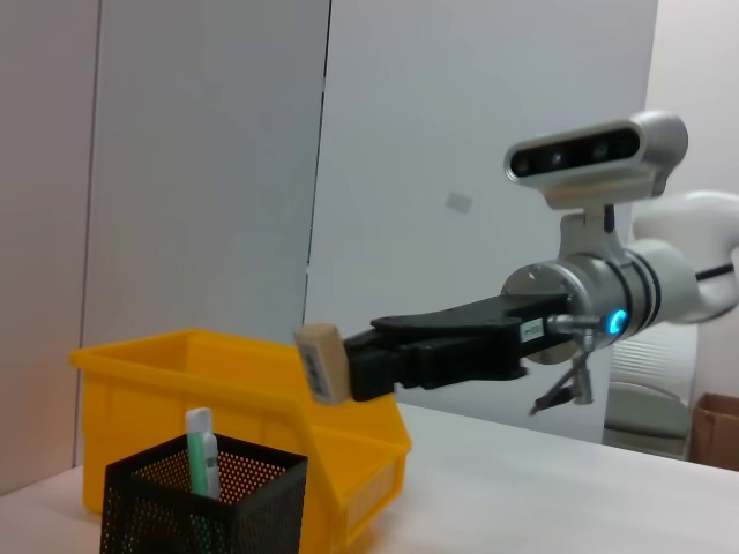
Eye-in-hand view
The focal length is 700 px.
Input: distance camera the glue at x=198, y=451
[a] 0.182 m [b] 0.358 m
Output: b
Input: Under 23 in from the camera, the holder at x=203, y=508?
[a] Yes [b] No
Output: a
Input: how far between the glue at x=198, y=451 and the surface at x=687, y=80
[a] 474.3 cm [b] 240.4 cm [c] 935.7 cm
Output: b
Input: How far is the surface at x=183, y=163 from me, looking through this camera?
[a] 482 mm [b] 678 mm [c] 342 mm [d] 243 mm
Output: b
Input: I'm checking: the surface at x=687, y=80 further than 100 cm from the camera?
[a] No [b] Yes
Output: b
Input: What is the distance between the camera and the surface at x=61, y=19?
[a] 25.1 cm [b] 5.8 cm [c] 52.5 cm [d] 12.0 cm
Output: c
